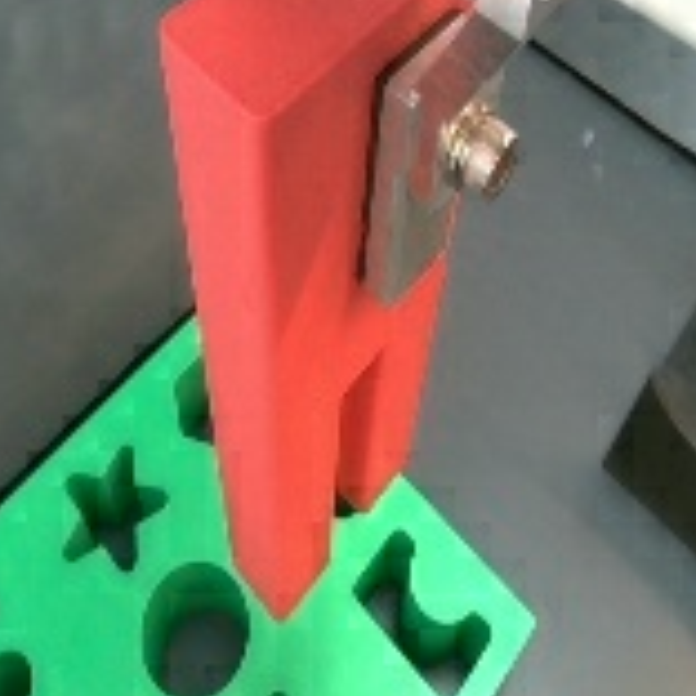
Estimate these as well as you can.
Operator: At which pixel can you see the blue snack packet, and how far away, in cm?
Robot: not in view
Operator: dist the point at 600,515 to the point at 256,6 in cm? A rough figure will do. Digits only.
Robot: 38
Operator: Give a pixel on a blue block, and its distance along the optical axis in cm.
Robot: no blue block in this image
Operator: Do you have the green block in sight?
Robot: yes
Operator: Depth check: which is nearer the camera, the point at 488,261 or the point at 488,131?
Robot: point at 488,131
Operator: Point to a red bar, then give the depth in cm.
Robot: 301,269, 13 cm
